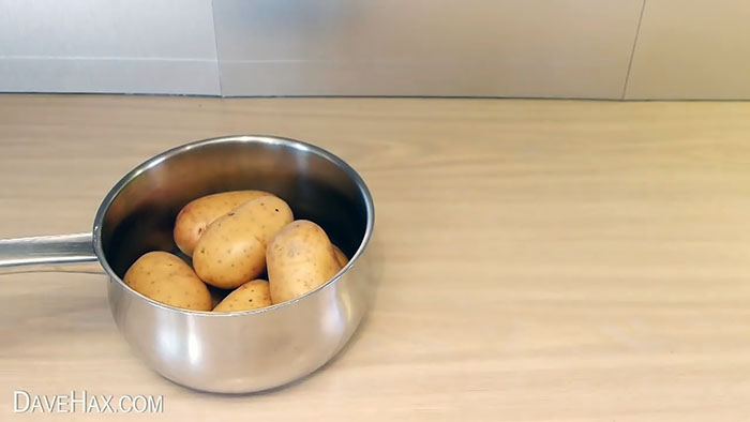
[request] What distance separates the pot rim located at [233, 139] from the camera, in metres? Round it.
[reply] Roughly 0.83 m from the viewpoint.
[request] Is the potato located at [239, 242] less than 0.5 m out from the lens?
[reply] No
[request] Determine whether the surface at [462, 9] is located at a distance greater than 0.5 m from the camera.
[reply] Yes
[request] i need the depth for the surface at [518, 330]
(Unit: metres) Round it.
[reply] The camera is 0.78 m from the surface at [518, 330].
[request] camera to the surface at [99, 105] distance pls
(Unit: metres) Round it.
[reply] 1.01 m from the camera.
